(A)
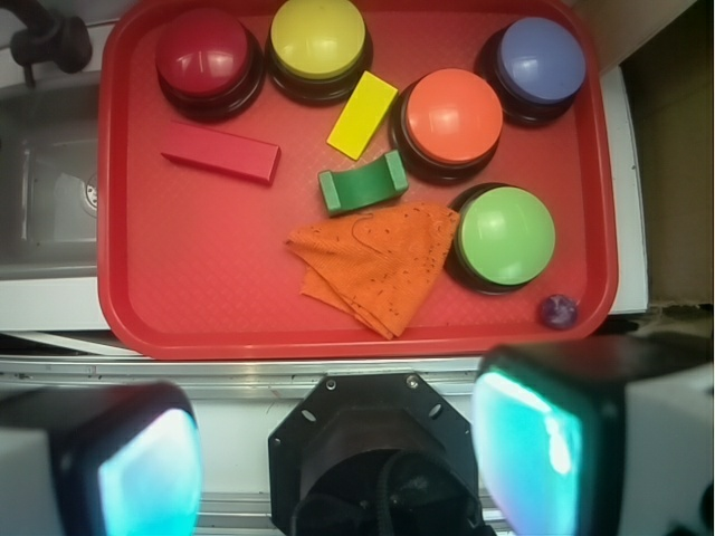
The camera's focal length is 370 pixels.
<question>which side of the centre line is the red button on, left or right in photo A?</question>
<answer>left</answer>
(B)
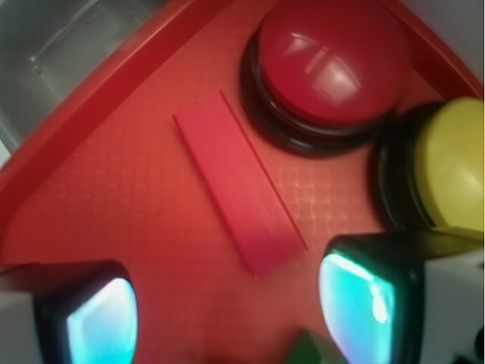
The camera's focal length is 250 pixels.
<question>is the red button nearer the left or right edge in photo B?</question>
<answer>right</answer>
